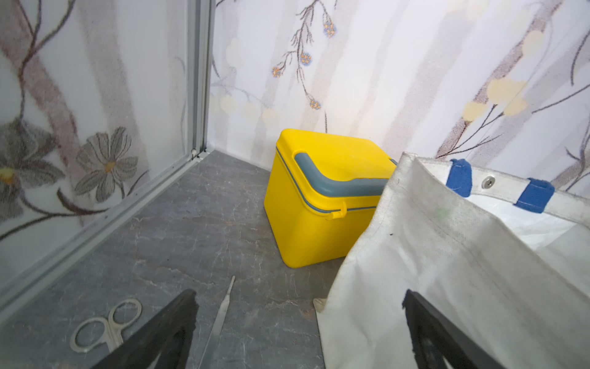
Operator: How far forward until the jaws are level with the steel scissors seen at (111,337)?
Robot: About 5.0 centimetres.
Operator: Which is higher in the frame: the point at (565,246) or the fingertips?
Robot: The point at (565,246).
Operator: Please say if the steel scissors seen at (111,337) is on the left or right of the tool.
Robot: Left.
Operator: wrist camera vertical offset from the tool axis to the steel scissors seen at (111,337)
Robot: 12.3 centimetres down.
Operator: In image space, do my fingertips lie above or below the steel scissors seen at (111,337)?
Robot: Above.
